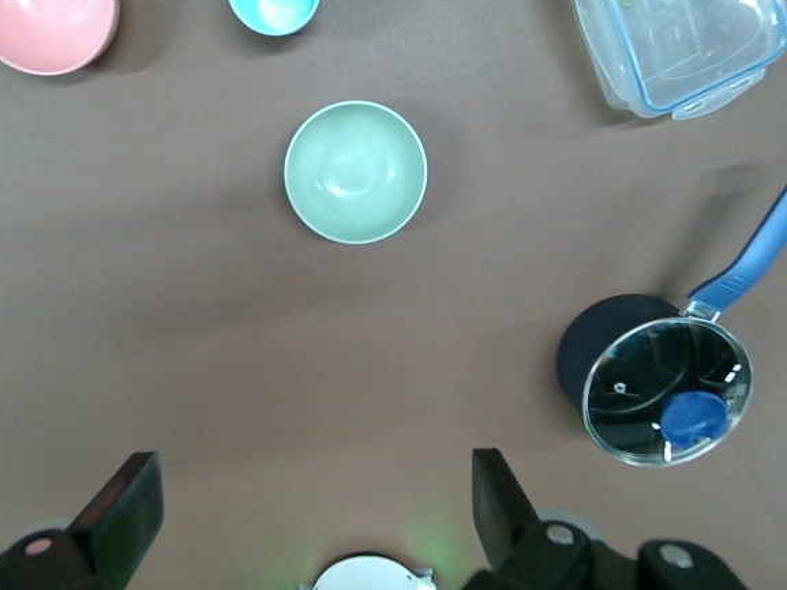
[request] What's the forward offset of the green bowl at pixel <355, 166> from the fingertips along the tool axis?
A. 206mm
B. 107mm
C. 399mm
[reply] C.
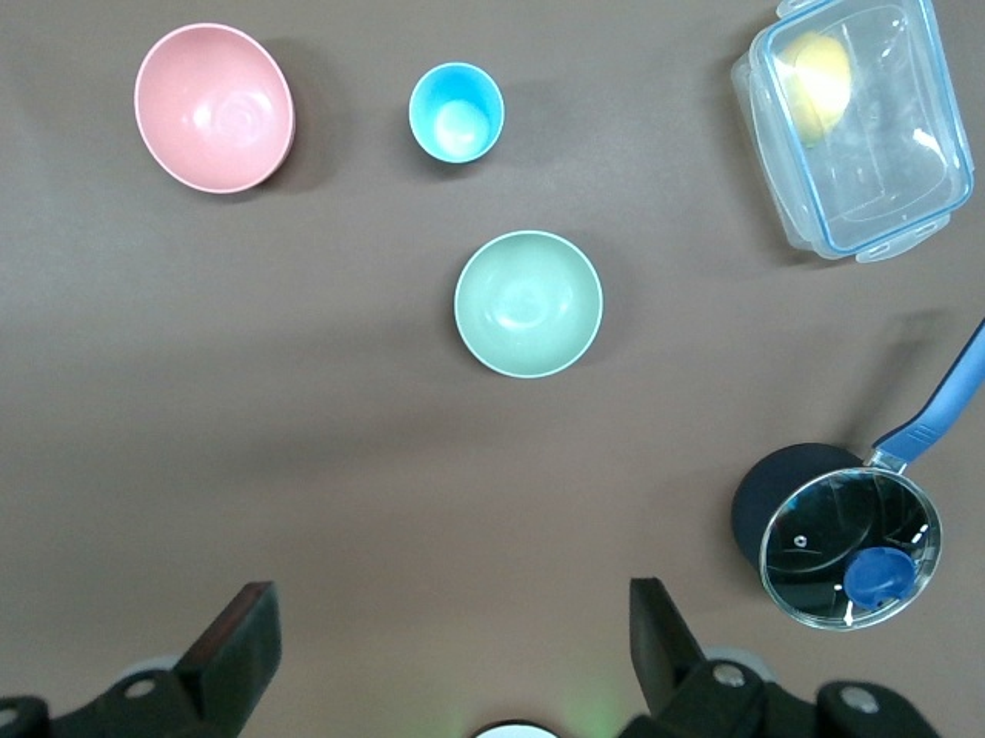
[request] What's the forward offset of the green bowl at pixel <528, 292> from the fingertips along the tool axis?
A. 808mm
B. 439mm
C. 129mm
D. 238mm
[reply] B.
